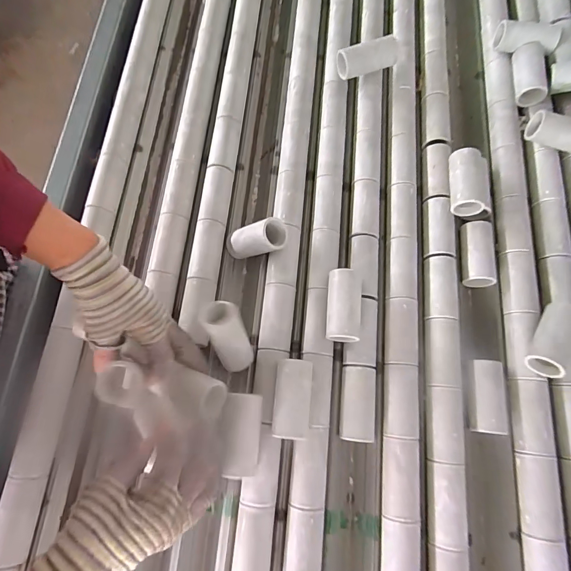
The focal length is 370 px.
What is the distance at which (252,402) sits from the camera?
40.3 cm

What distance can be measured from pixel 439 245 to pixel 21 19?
1812mm

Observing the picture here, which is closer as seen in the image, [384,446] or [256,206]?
[384,446]

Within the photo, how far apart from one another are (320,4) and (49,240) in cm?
57.2

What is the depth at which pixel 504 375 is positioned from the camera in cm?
44.6

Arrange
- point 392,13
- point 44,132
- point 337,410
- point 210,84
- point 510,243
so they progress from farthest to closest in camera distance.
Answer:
1. point 44,132
2. point 392,13
3. point 210,84
4. point 510,243
5. point 337,410

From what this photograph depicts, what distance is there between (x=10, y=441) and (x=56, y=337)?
12.2cm

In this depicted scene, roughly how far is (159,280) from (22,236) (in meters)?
0.177

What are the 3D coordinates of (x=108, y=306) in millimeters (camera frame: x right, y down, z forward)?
(-166, 20, 348)

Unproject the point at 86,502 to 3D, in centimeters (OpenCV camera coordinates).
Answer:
(-15.3, 16.7, 28.6)

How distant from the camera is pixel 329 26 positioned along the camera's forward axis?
2.005ft

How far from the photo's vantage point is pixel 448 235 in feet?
1.614

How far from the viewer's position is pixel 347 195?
0.536 metres

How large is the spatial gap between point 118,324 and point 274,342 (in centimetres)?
17.6

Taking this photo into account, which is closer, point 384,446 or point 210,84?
point 384,446

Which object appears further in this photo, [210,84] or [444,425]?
[210,84]

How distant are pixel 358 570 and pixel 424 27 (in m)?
0.786

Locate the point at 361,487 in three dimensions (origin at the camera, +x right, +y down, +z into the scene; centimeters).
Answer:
(8.9, 23.7, 43.5)

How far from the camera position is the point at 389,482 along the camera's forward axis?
408 millimetres

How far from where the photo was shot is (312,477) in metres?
0.407

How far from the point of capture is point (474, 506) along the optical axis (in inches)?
17.12

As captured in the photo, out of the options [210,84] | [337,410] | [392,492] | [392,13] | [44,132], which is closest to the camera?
[392,492]

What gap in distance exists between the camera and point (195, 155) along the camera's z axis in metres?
0.528
